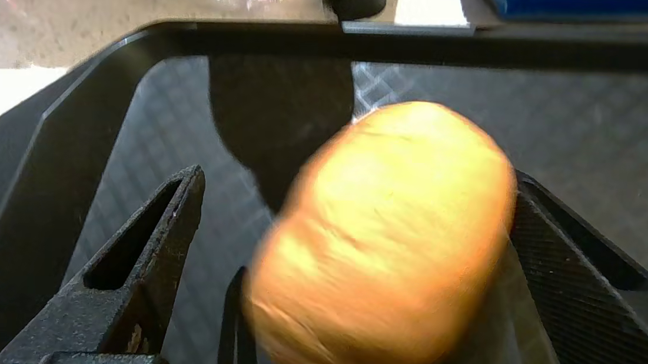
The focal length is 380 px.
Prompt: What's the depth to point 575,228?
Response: Estimated at 9 cm.

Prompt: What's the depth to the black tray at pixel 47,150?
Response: Estimated at 16 cm.

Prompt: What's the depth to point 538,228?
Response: Estimated at 10 cm.

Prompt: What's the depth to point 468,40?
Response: Estimated at 17 cm.

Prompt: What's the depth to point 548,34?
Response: Estimated at 17 cm.

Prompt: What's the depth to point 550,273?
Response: Estimated at 9 cm.

